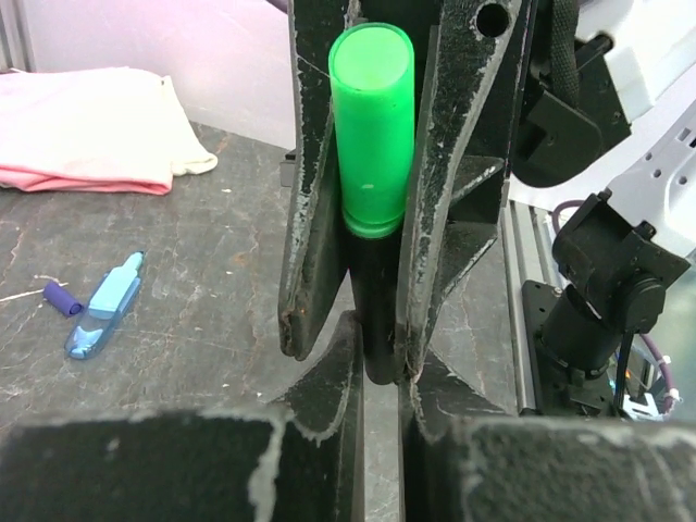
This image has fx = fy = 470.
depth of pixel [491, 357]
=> around 405 millimeters
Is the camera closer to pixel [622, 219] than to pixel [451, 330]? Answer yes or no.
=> yes
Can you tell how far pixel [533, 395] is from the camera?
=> around 380 millimeters
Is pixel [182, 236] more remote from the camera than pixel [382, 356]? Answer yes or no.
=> yes
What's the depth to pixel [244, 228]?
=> around 487 millimeters
